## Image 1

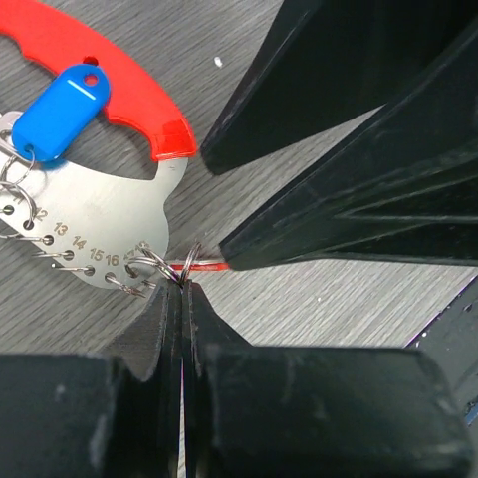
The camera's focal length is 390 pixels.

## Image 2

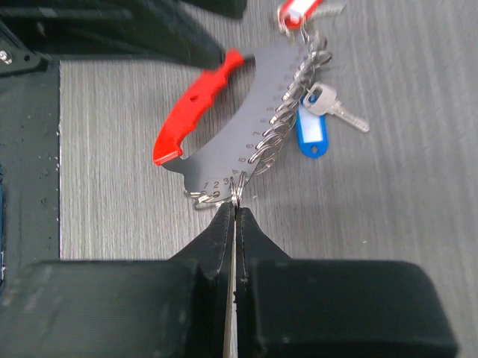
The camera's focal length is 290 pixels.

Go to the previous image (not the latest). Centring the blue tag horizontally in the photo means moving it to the right.
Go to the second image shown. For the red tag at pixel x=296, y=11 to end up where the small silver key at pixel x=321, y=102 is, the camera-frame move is 1.7cm right, 7.6cm down and 1.1cm back.
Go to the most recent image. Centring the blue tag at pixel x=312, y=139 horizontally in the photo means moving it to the left.
